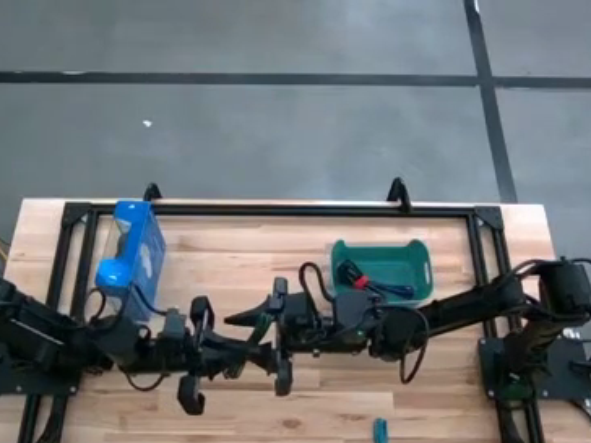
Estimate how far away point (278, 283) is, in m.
0.799
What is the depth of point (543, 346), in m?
0.839
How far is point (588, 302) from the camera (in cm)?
66.3
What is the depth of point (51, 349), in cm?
91.7
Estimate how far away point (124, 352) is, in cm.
74.4
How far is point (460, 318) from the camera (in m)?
0.713
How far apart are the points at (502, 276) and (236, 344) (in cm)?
37.8
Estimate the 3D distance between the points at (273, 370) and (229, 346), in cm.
7.4
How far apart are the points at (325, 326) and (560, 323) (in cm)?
31.5
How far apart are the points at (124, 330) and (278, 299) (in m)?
0.232
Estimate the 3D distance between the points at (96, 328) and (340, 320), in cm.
34.8
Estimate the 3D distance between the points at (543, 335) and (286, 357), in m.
0.401
